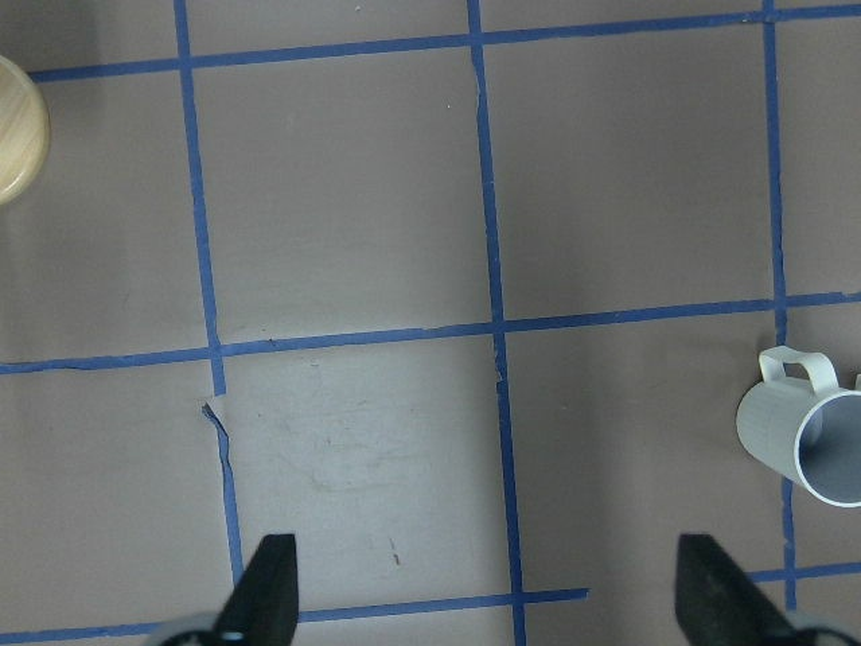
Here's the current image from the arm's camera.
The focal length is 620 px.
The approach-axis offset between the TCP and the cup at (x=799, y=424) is 28.6 cm.
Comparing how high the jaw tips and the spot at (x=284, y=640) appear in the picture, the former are higher.
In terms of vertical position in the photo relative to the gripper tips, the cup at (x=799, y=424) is further up.
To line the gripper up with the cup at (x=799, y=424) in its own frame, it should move 24.8 cm to the right and 4.6 cm down.
